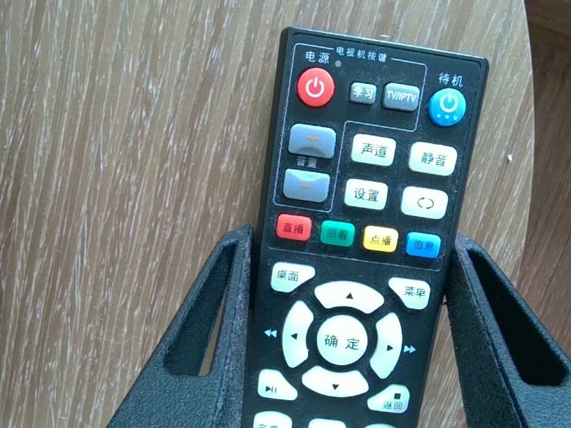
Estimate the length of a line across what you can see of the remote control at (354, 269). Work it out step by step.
True size ≈ 4.8 cm
Edges: (255, 253), (442, 284)
Size in pixels = √((442 - 255)² + (284 - 253)²) = 190 px
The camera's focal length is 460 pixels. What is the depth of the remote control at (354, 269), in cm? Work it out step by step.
Distance = focal length · true size / size in pixels = 460 · 4.8 / 190 = 11.6 cm
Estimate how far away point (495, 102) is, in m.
0.13
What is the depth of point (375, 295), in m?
0.12
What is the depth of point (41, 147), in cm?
12.4
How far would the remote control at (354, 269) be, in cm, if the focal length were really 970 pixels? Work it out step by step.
Distance = focal length · true size / size in pixels = 970 · 4.8 / 190 = 24.5 cm
